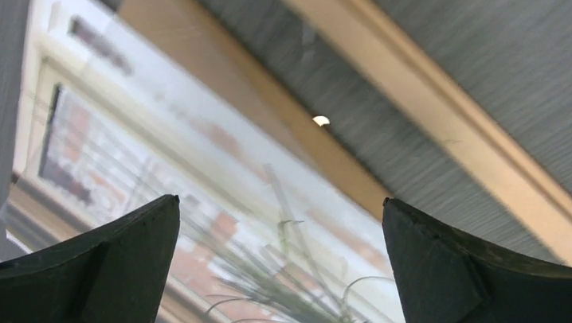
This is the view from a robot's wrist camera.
point (294, 284) to point (190, 60) dist (millimetres) = 161
point (316, 245) depth value (millimetres) = 216
camera depth of point (312, 168) (millimetres) = 192
